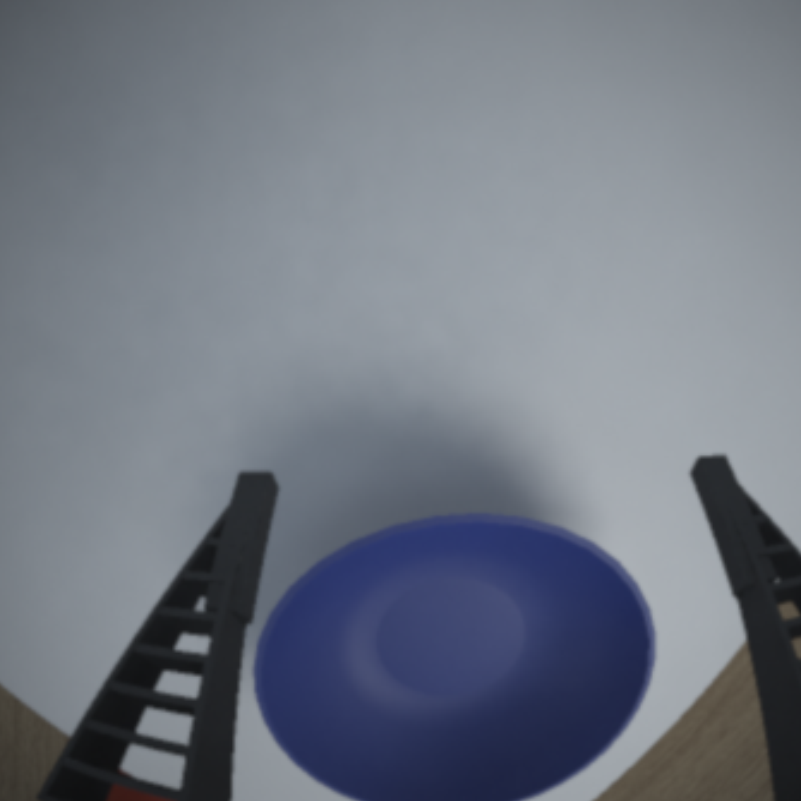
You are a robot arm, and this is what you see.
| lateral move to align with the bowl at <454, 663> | 8 mm to the left. |
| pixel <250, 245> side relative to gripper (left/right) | Left. |
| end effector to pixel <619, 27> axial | 177 mm. |
